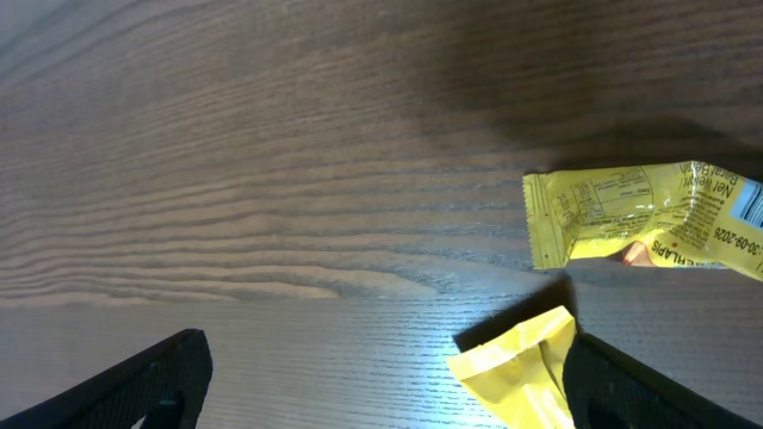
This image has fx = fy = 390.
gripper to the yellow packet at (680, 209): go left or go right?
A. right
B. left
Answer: A.
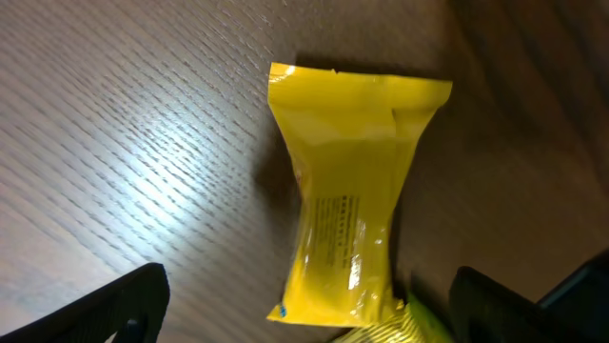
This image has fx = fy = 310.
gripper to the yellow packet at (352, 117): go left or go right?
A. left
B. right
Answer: B.
